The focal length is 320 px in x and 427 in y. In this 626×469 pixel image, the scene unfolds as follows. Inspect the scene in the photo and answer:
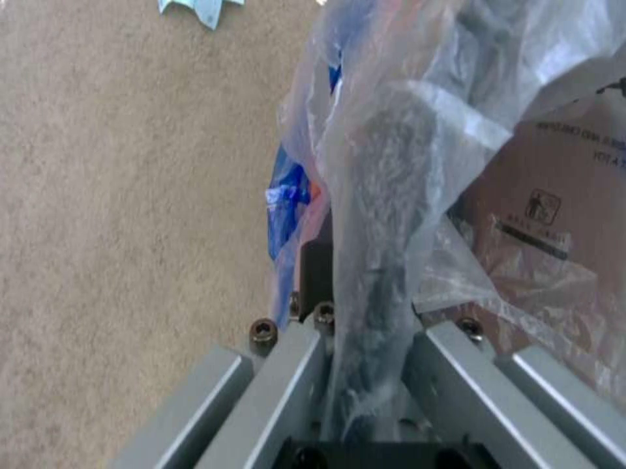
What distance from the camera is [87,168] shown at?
1.319 ft

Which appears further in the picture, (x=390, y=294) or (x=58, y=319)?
(x=58, y=319)

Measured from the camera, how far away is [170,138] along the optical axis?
0.411 m

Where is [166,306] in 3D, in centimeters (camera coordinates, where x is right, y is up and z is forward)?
(-18.1, -6.7, 39.8)

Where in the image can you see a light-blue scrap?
[203,8]

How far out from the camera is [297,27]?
1.452 ft

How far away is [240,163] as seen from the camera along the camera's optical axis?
0.416m

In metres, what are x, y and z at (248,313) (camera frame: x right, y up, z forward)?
(-0.081, -0.075, 0.406)

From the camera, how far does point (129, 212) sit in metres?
0.402

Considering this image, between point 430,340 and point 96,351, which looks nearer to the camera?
point 430,340

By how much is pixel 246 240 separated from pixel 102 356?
0.674ft

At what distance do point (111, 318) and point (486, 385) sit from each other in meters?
0.434

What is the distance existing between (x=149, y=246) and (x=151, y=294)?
0.046 meters

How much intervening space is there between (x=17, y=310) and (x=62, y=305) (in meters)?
0.052

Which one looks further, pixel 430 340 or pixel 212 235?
pixel 212 235

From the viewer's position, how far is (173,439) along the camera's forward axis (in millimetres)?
63

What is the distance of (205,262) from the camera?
15.93 inches

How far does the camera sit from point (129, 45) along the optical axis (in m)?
0.415
